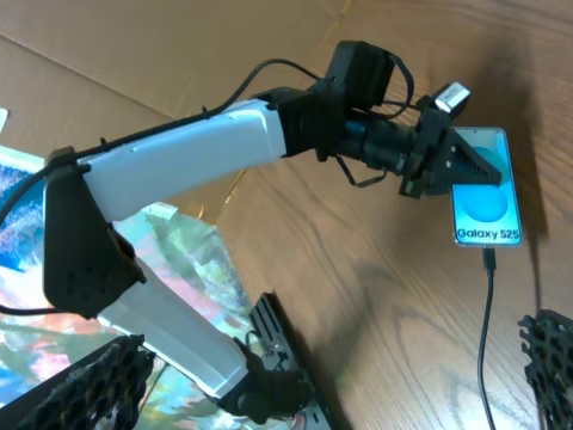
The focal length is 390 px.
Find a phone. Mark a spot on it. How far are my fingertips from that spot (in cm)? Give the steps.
Where the fingertips would meet: pixel (320, 355), depth ≈ 9.5 cm
Phone: pixel (485, 203), depth ≈ 41.6 cm
Forward = object depth - fingertip depth = 41.6 - 9.5 = 32.1 cm
Right of the fingertips ≈ 17.7 cm
Down from the fingertips ≈ -4.5 cm
Straight-line distance = √(forward² + right² + down²) = √(32.1² + 17.7² + (-4.5)²) = 36.9 cm
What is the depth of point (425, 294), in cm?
50.4
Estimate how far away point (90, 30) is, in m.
0.699
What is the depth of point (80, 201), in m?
0.290
